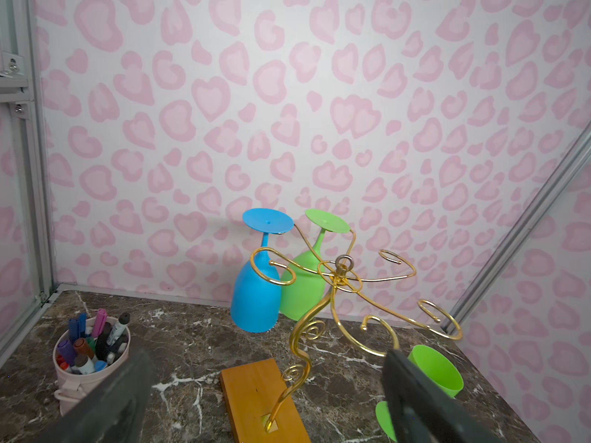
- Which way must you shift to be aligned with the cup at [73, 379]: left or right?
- left
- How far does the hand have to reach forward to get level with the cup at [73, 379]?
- 14.0 centimeters
